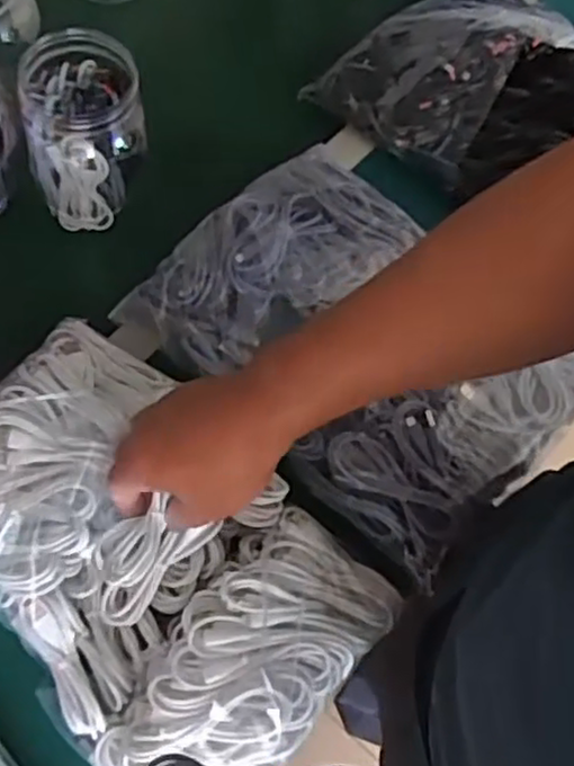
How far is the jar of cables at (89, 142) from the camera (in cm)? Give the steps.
Endpoints: (68, 29), (102, 232)
True size ≈ 17.9 cm
Size in the image = √((102 - 68)² + (232 - 29)²) = 206 px
Focal length ≈ 780 px
Depth = focal length × true size / size in the image = 780 × 17.9 / 206 = 67.8 cm
